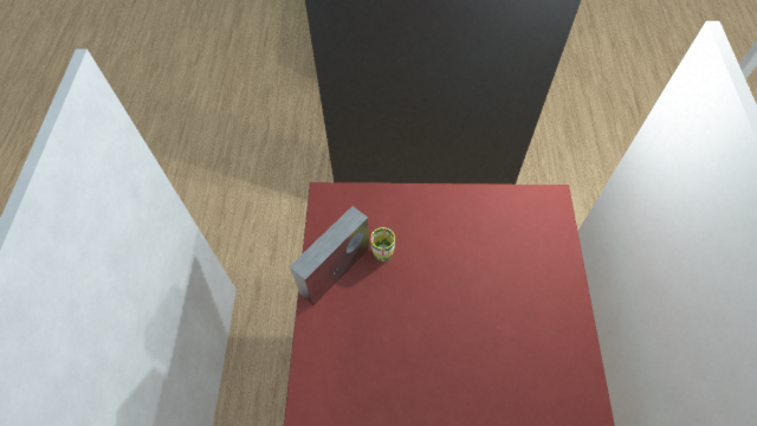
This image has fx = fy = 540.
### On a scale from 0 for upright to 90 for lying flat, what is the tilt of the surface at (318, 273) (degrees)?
approximately 1 deg

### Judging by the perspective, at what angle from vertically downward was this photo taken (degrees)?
approximately 31 deg

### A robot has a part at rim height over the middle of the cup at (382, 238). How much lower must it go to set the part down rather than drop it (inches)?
approximately 2.5 in

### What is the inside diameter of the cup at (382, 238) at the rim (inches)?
approximately 1.8 in

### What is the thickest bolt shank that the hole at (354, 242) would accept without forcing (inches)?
approximately 2.0 in

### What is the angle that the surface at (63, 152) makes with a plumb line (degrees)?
approximately 0 deg

